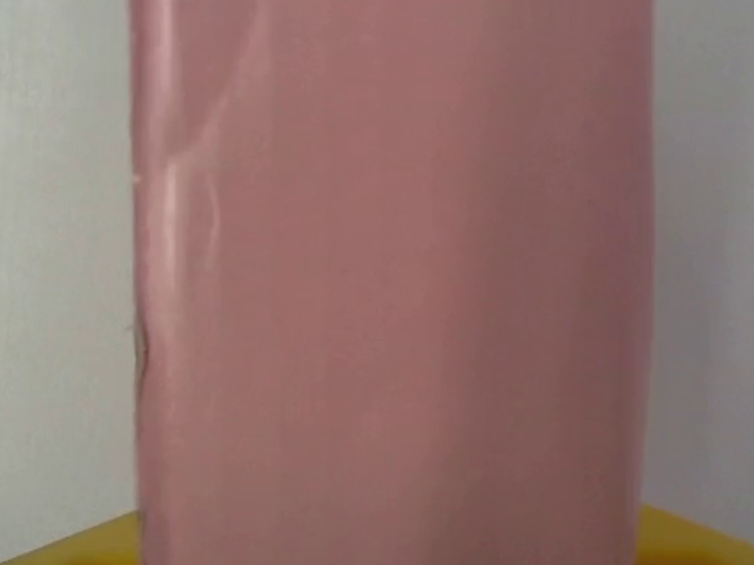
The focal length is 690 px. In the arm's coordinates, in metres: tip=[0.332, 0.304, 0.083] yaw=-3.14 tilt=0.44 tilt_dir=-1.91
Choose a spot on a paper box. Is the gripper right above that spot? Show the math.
Paper box: pixel (392, 239)
Where the gripper would land: (394, 517)
Error right in the picture ≈ -0.006 m
Error up in the picture ≈ 0.038 m
Picture right, in the arm's axes = (cos(yaw), sin(yaw)) = (cos(-3.14), sin(-3.14)) = (-1.000, -0.002)
Picture up, in the arm's axes = (-sin(yaw), cos(yaw)) = (0.002, -1.000)
Move = error right × picture right + error up × picture up = -0.006 × (-1.000, -0.002) + 0.038 × (0.002, -1.000) = (0.006, -0.038) m
Target = tip + move = (0.332, 0.304) + (0.006, -0.038) = (0.338, 0.266) m
Distance to move = √(0.006² + (-0.038)²) = 0.038 m
Lined up (within 0.02 m)? 0.038 ≥ 0.02, so no
